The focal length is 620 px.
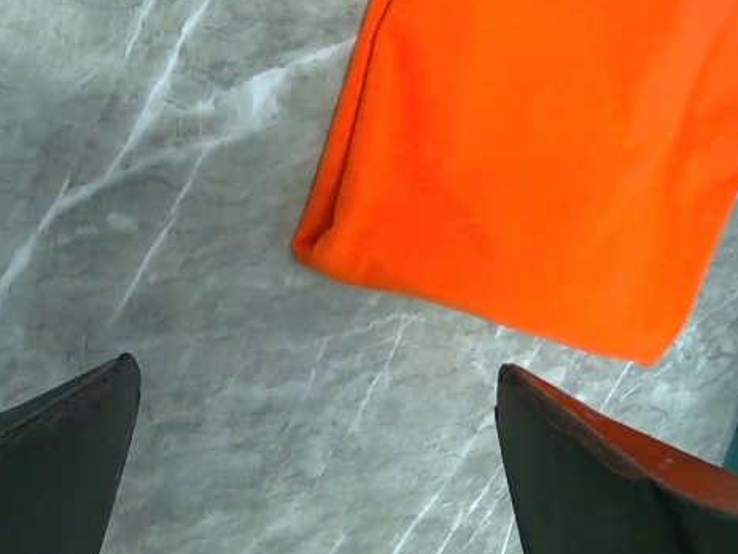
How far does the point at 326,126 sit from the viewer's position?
20.0 centimetres

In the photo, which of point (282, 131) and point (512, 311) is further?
point (512, 311)

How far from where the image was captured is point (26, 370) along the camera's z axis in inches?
6.63

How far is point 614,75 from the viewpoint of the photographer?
0.248 metres

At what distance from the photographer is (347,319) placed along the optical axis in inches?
8.92

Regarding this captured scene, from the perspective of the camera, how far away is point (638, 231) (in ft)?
0.917

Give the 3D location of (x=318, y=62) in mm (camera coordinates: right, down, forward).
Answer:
(-15, -65, 192)

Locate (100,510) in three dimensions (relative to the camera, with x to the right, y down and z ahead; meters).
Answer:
(-0.055, 0.048, 0.122)

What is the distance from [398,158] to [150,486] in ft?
0.447

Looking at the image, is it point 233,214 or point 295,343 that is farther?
point 295,343

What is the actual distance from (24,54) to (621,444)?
155 millimetres

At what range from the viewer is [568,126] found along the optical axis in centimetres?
24.1

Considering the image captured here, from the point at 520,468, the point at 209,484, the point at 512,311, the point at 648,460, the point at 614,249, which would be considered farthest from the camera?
the point at 614,249

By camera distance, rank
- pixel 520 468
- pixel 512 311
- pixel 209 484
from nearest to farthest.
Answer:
pixel 520 468 → pixel 209 484 → pixel 512 311

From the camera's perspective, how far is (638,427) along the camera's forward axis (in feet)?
1.216

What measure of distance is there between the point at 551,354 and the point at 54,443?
24.3 cm

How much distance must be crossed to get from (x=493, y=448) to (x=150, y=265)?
191mm

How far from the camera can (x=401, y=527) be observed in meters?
0.277

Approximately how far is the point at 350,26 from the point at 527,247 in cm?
10.6

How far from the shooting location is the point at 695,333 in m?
0.375

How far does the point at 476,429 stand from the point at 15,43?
9.09 inches

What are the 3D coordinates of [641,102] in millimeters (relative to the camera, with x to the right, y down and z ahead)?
(111, -71, 262)

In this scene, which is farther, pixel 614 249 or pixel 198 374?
pixel 614 249
